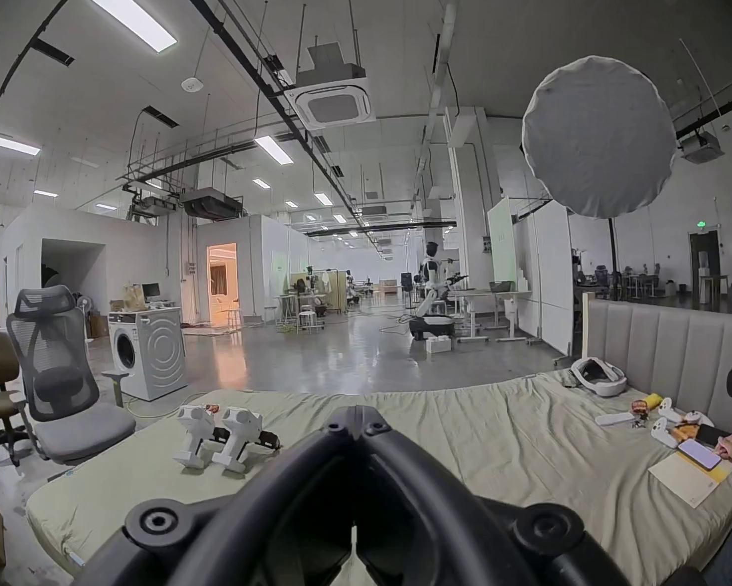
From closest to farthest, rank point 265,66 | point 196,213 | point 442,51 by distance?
point 442,51 < point 265,66 < point 196,213

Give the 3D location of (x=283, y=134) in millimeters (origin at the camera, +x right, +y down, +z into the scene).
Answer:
(-1557, -3039, 4717)

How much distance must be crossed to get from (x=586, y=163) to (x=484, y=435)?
1.289 m

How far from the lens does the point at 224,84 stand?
4.205 m

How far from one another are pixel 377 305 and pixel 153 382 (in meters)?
5.875

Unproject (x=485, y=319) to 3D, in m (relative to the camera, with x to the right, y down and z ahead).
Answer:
(2.452, 0.551, 5.491)

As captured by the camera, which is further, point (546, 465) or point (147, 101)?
point (147, 101)

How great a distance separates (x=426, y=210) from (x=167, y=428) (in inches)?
302.83

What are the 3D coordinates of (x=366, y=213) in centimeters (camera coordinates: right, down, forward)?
(1.6, -228.1, 792.0)

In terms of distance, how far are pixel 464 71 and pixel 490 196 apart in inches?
113.27

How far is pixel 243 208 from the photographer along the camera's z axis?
24.249 ft

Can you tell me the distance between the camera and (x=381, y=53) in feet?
13.232

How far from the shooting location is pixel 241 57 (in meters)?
2.245

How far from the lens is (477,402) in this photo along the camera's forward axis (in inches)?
40.93

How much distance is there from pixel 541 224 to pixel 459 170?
352.7 cm

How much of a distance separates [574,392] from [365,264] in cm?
703.5

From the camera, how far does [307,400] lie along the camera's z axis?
1.184m

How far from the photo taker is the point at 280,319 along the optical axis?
7247 millimetres

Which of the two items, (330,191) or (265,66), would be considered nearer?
(265,66)

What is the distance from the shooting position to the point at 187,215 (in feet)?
22.563

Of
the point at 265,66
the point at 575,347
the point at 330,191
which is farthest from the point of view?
the point at 330,191

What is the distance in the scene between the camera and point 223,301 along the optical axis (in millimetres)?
7297

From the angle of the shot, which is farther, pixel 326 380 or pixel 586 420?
pixel 326 380
